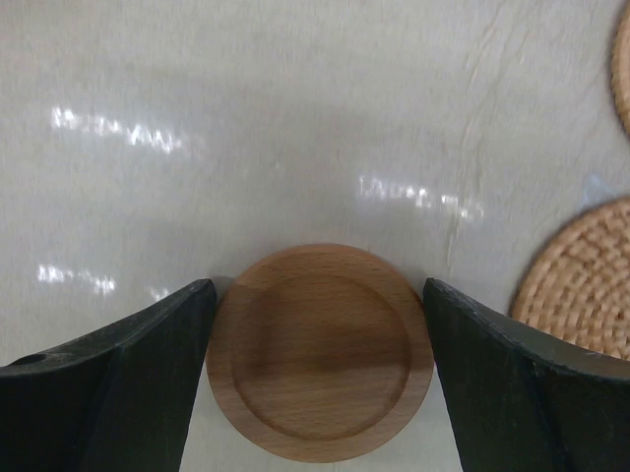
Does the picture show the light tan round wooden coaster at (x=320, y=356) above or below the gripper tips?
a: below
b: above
a

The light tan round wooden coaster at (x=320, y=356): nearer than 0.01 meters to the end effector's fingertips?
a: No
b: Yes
a

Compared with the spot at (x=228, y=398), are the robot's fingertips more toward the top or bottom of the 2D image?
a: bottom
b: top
b

